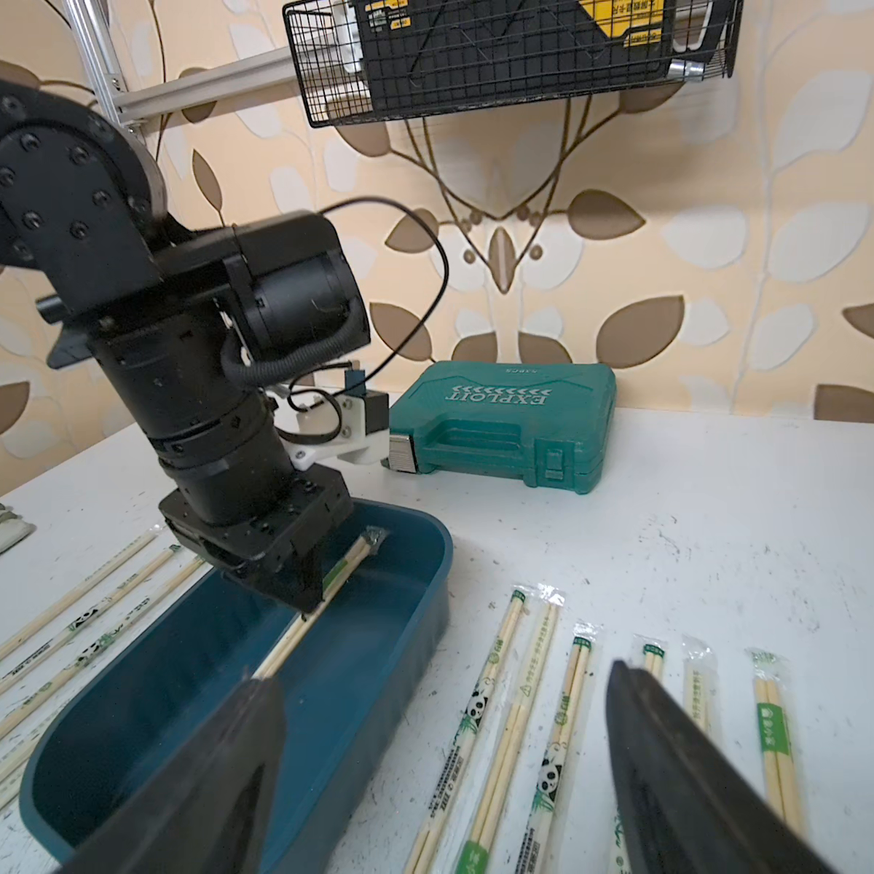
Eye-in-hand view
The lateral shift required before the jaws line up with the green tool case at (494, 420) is 2.3 inches right.
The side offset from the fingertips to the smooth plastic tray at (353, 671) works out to 2.3 inches left.
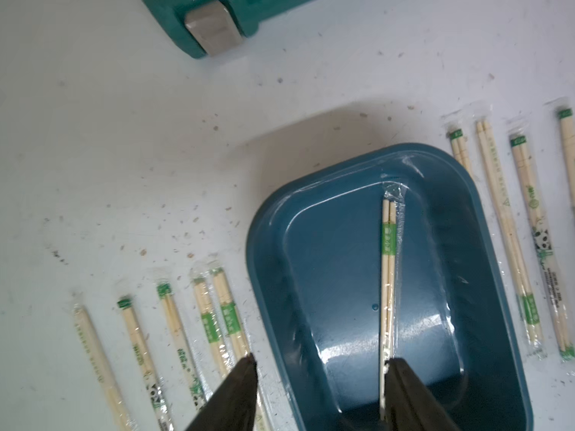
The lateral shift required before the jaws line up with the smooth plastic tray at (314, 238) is 0.3 inches left.
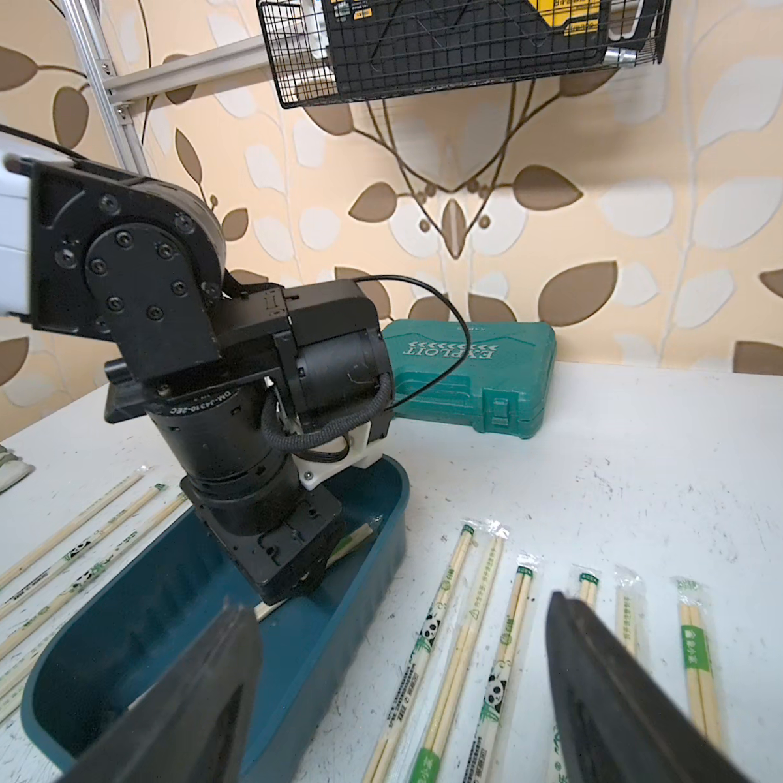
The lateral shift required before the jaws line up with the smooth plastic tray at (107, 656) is 7.8 inches left.
